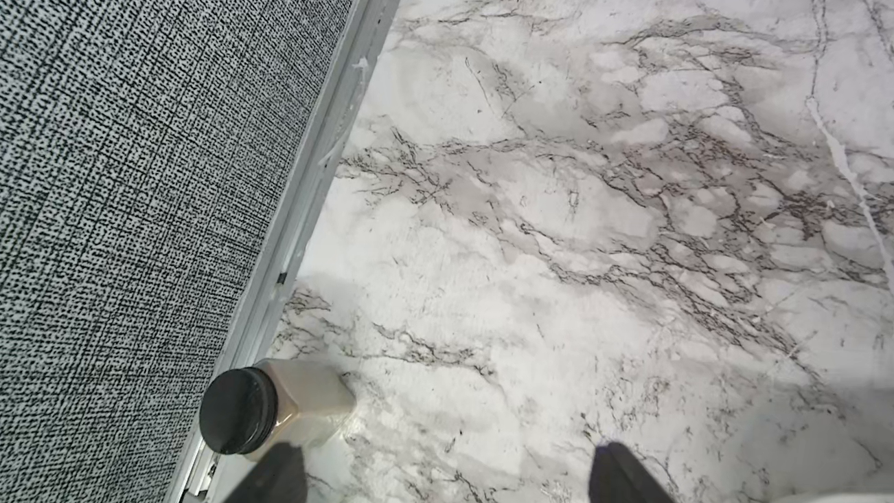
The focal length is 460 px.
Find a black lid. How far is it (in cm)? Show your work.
Pixel: (237, 411)
Opposite edges: (200, 410), (275, 410)
Size in pixels = 275 − 200 = 75 px
Actual size ≈ 4.2 cm
Depth = focal length × actual size ÷ size in pixels = 460 × 4.2 ÷ 75 = 25.8 cm
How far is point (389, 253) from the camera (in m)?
0.368
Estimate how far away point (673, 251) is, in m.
0.311
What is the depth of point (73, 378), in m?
0.315
